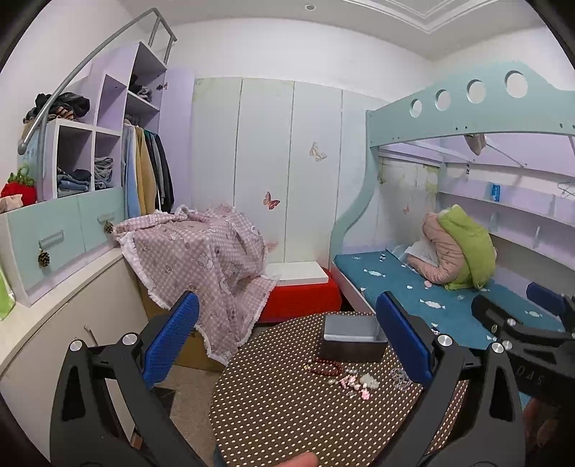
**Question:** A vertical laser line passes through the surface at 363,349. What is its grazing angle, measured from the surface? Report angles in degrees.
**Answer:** 0

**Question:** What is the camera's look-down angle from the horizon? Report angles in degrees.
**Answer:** 15

